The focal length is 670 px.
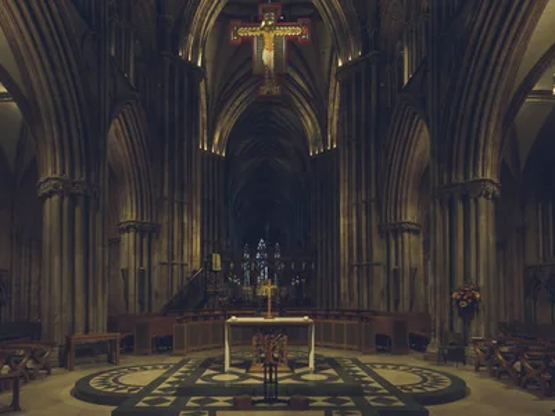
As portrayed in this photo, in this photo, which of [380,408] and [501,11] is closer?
[380,408]

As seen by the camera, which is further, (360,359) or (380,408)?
(360,359)

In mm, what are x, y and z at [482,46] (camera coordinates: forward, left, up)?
(16675, -5097, 4027)

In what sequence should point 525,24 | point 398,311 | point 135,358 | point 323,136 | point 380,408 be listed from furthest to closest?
point 323,136, point 398,311, point 135,358, point 525,24, point 380,408

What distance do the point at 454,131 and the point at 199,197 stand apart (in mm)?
16157

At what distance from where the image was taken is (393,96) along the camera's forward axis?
27.6m

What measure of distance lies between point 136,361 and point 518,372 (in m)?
9.94

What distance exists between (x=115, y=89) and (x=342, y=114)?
14286 millimetres

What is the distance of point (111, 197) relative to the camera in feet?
97.2

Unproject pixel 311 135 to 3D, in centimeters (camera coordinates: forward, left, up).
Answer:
(4312, -219, 471)

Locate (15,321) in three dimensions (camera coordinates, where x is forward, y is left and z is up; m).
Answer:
(25.84, 10.19, -4.40)

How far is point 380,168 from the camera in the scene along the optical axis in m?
28.1

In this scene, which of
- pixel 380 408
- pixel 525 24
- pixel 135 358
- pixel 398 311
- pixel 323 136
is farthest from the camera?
pixel 323 136

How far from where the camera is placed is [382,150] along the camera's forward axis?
28073 millimetres

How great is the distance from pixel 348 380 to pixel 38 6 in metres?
11.1

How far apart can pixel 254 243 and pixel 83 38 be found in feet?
199

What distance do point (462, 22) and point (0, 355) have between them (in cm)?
1377

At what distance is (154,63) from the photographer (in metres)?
28.2

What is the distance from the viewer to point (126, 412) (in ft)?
33.3

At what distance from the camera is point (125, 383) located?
1346 centimetres

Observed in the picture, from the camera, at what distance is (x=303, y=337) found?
23951 mm

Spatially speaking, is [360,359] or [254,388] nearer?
[254,388]

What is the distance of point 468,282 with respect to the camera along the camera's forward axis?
1705 cm
